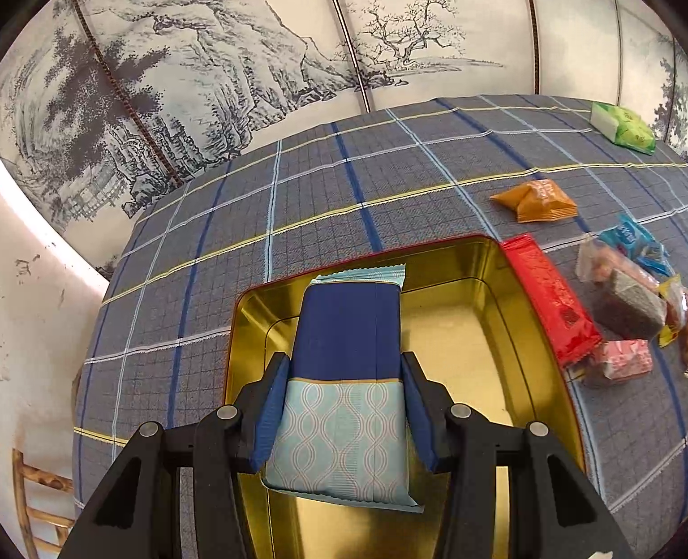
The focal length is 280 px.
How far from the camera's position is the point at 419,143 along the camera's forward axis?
33.7 centimetres

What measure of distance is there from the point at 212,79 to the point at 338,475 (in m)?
0.662

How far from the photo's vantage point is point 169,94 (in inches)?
16.00

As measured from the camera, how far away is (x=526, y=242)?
193 mm

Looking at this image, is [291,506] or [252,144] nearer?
[291,506]

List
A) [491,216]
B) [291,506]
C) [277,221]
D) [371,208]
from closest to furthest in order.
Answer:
[291,506], [491,216], [371,208], [277,221]

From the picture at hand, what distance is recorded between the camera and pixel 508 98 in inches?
15.91

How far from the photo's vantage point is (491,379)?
150 mm

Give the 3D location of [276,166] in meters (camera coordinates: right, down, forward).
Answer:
(-0.104, -0.175, 0.394)

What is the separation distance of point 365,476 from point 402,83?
0.693m

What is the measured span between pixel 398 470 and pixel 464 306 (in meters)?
0.137

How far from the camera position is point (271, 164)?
1.328 feet

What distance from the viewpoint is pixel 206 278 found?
27.9cm

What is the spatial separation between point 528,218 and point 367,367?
0.691ft

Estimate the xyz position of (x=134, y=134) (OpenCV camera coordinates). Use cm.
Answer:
(-48.9, -34.4, 43.6)

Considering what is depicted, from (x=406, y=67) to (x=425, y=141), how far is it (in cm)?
32.8

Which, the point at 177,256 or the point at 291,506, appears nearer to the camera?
the point at 291,506

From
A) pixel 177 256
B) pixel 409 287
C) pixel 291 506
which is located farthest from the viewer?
pixel 177 256

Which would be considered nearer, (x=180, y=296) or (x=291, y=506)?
(x=291, y=506)

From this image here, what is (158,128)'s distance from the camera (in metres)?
0.455

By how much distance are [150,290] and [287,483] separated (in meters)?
0.336

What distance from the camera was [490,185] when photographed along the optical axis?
253mm

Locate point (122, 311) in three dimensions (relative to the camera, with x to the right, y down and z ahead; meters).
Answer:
(-0.316, 0.042, 0.299)
